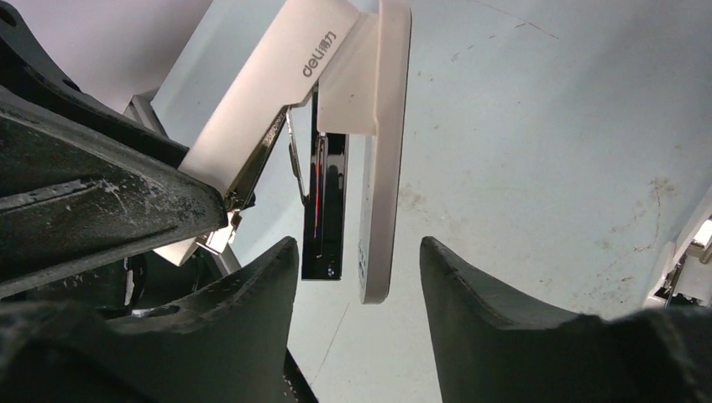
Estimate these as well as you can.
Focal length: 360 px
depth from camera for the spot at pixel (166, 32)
Approximately 0.502 m.

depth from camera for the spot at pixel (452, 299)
Approximately 0.096 m.

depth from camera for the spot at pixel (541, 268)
Approximately 0.217 m.

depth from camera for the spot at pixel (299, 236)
Approximately 0.322 m.

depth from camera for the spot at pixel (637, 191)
Approximately 0.198 m.

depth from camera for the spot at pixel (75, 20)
Approximately 0.438 m.

